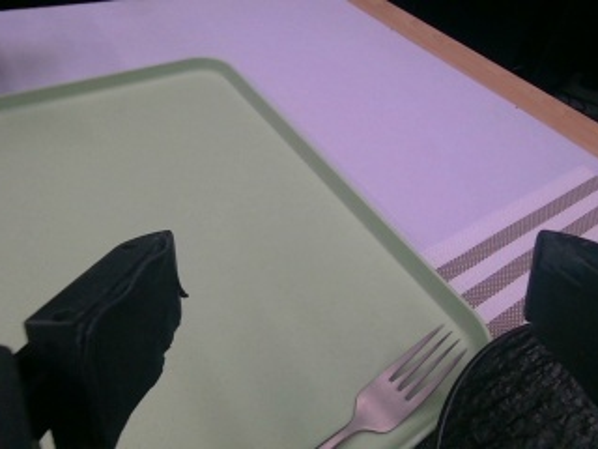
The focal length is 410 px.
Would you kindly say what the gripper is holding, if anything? Nothing
Report the depth value at the spot near x=518, y=408. Use centimeters. 19.1 cm.
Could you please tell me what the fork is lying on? The green tray
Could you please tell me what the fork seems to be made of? Metal
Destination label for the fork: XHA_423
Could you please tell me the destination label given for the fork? XHA_423
